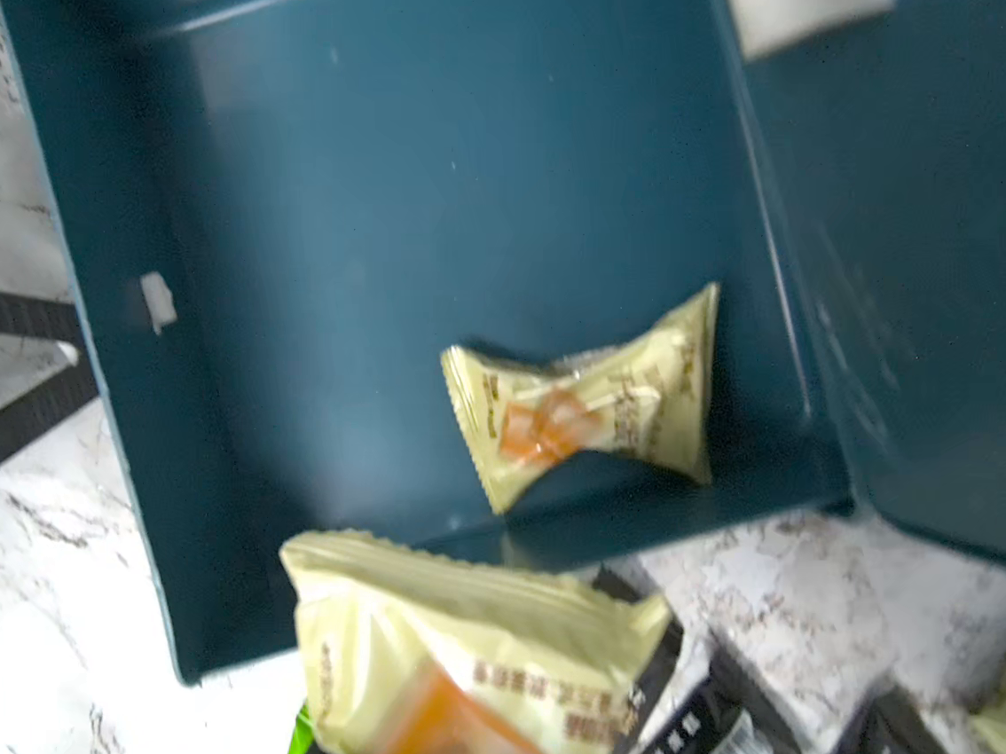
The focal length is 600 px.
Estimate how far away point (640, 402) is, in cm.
16.8
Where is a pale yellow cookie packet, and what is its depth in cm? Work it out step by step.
Pixel: (621, 400)
Endpoints: (466, 442), (709, 383)
Size in pixels = √((709 - 466)² + (442 - 383)²) = 250 px
Physical size ≈ 7.2 cm
Distance from the camera = focal length × physical size / size in pixels = 600 × 7.2 / 250 = 17.3 cm
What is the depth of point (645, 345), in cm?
16.9
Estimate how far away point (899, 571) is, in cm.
21.1
